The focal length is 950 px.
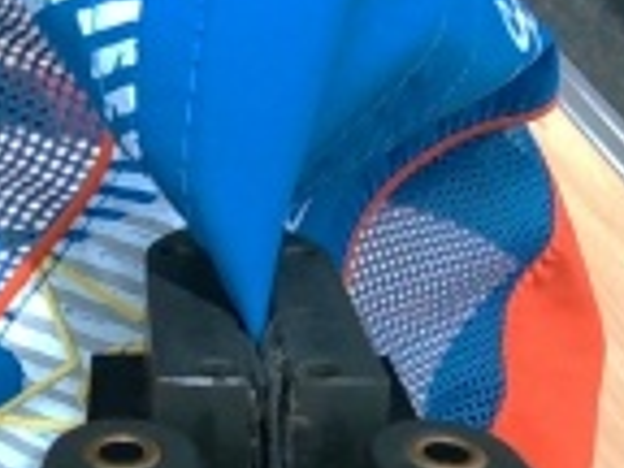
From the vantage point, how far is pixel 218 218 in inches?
3.68

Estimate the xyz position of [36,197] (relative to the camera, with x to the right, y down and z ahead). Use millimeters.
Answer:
(-39, -5, 128)

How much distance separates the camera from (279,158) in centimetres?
9.6

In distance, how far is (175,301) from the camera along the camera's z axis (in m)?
0.095

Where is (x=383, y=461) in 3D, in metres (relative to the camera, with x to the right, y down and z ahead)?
(0.005, 0.017, 0.072)

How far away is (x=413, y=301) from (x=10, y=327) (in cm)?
5.9

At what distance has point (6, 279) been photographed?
0.416 ft

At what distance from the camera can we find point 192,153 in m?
0.094

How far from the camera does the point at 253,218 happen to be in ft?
0.309

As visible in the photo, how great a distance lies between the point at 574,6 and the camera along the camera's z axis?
5.003 ft

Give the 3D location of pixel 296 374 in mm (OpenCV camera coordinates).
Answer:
(-2, 12, 81)

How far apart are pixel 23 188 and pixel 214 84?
0.045m

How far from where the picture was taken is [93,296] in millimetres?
125

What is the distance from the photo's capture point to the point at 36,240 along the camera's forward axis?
127 mm
